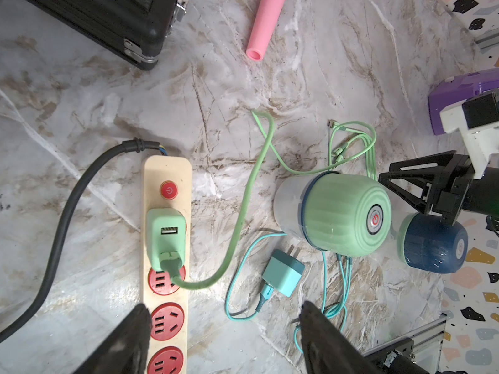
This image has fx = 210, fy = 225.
Drag the green adapter located at 167,224 horizontally toward the nearest side edge of the frame. Which of its sides is at the back, left or right?
right
If a cord tied at the lens exactly reached the teal adapter located at 284,271, would it be too short for the green adapter located at 167,224?
no
If the power strip switched sides relative to the gripper, would it end up on the camera's left?
no
To put the power strip dead centre, is aiming the camera a bit more to the left the correct fix?
yes
Taking image rows numbered from the top, is the row of the teal adapter located at 284,271 minus the row of the power strip positive or negative?
positive
Leaving out the nearer of the green adapter located at 167,224 and the teal adapter located at 284,271 to the camera, is the green adapter located at 167,224 the one left?
no
